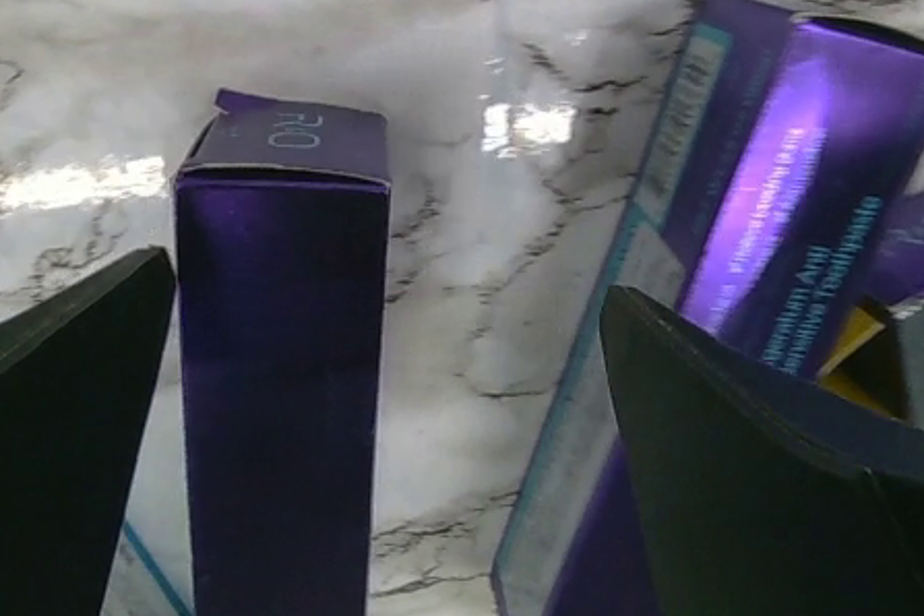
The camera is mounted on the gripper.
To center on the purple carton at pixel (282, 189), the arm must translate left.
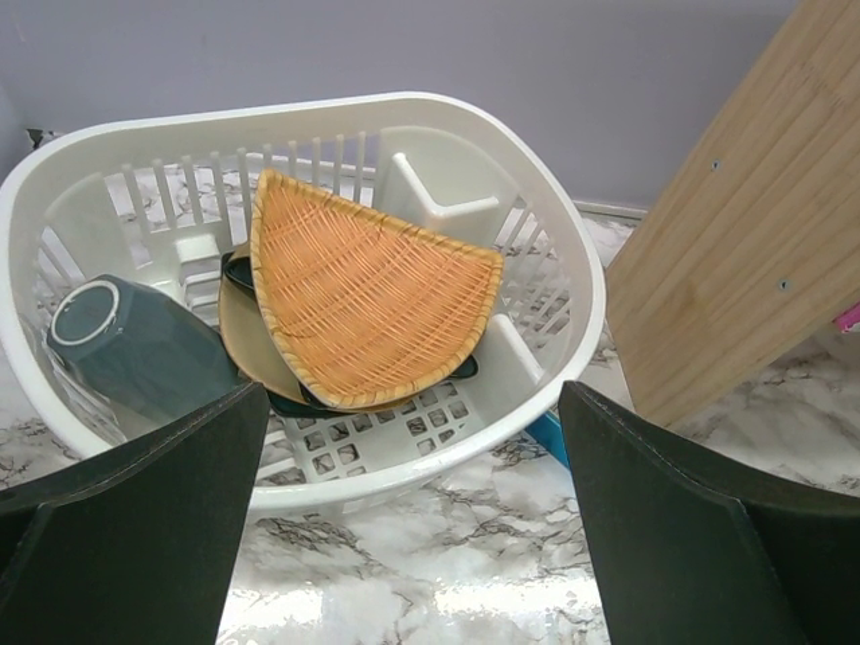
To center on the grey-blue cup at pixel (129, 343), the arm must translate left.
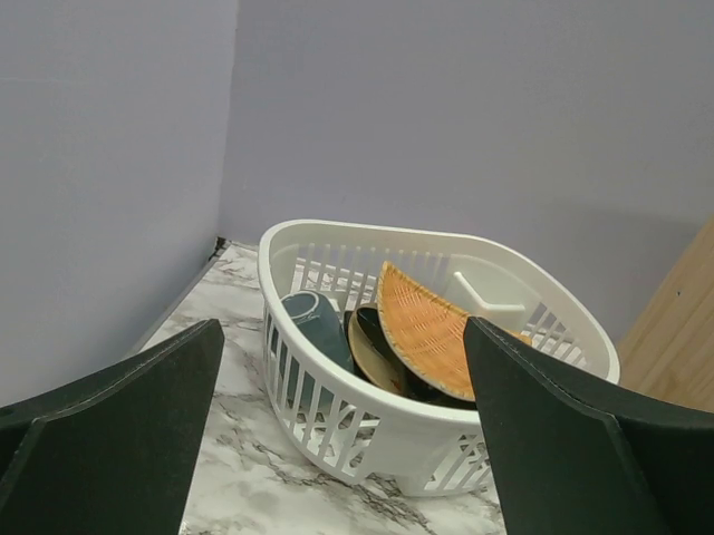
To center on the orange woven wedge at pixel (422, 326), the arm must translate right.
